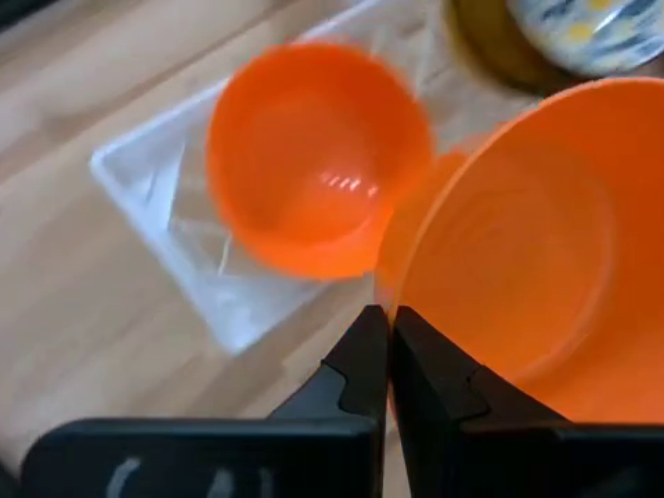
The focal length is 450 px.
The front-to-back separation from the orange bowl seen at (599, 263) back to pixel (143, 191) is four inches.
The front-to-back separation from pixel (632, 410) back to pixel (329, 61) is four inches.
The front-to-back separation from pixel (179, 237) back to pixel (87, 220) is five inches.
